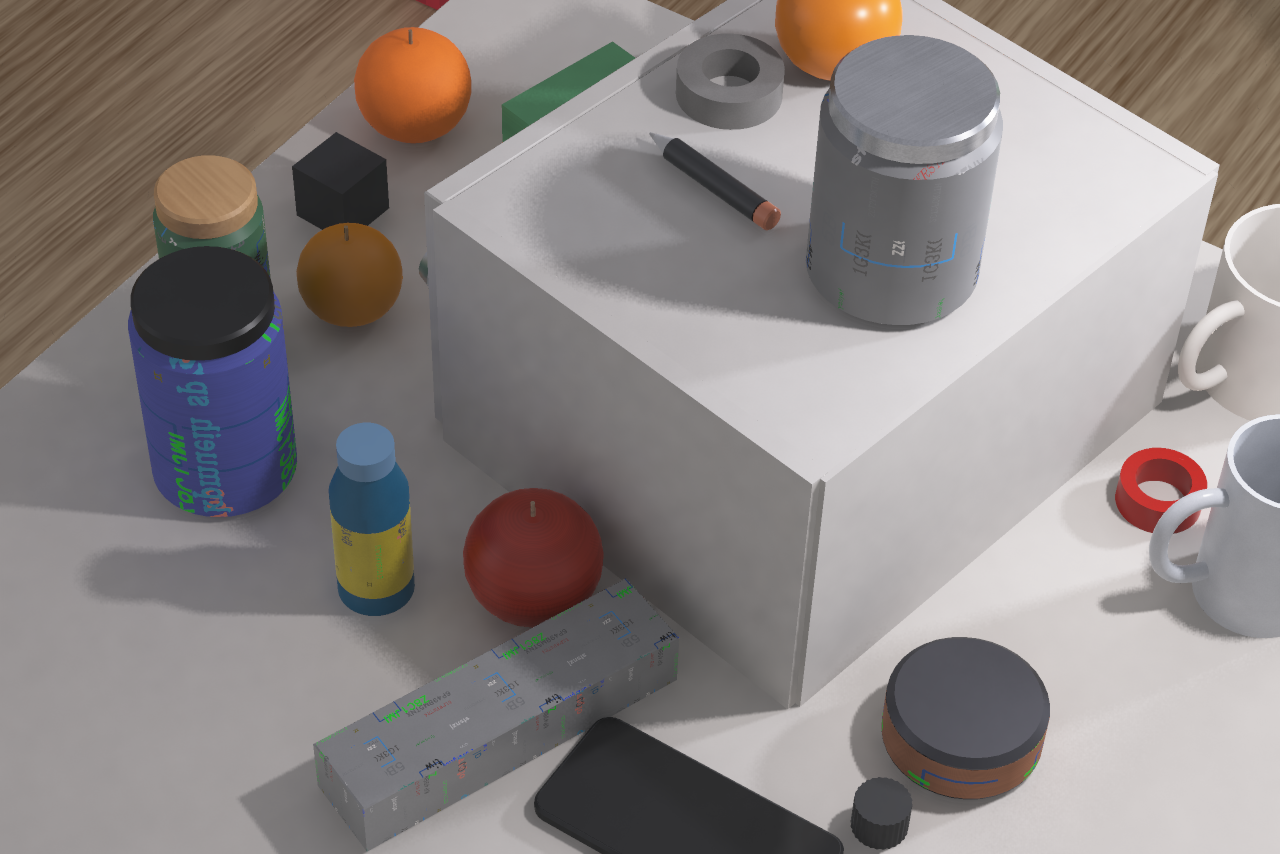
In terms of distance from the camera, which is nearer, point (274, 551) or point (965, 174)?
point (965, 174)

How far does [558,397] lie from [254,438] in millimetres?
172

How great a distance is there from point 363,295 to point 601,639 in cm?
28.9

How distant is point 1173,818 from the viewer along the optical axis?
4.478 feet

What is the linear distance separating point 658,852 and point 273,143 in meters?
1.636

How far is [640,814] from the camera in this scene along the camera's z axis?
1349mm

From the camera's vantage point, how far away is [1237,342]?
1525 millimetres

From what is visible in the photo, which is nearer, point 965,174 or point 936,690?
point 965,174

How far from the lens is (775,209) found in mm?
1385

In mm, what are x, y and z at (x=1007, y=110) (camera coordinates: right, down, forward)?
(203, -175, 1463)

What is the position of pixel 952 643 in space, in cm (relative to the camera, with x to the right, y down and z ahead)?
(16.4, 11.4, 139.4)

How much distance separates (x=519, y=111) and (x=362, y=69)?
0.349 ft

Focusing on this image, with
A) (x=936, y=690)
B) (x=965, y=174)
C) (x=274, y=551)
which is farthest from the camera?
(x=274, y=551)

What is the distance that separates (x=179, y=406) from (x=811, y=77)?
393mm

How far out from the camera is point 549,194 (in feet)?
4.619

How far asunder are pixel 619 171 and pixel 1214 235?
1.483 m

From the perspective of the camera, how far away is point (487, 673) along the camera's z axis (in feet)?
4.493

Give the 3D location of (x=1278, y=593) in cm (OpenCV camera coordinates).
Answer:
(34.1, 8.9, 141.8)

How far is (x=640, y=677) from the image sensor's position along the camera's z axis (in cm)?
139.1

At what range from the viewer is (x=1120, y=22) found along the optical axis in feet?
9.866

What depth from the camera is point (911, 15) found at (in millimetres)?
1518

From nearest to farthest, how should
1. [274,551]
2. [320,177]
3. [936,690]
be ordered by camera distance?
[936,690], [274,551], [320,177]

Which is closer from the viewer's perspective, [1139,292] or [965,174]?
[965,174]
